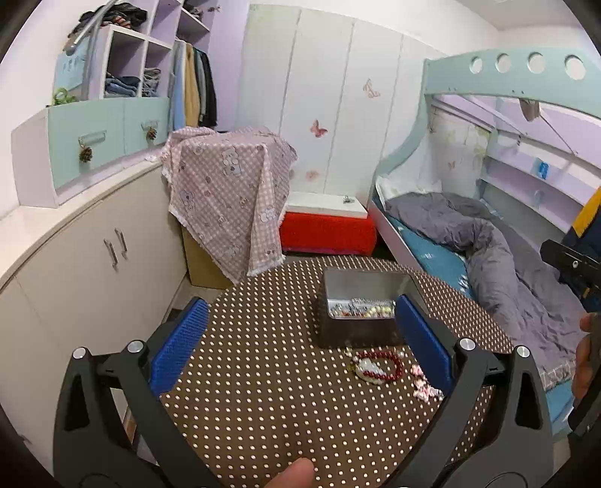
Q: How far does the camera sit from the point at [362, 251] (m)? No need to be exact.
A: 1.6 m
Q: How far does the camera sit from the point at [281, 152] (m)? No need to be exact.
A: 1.3 m
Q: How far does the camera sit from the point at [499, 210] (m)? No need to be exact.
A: 1.5 m
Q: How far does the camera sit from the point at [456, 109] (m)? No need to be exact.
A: 1.4 m
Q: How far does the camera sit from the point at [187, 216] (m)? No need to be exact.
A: 1.0 m
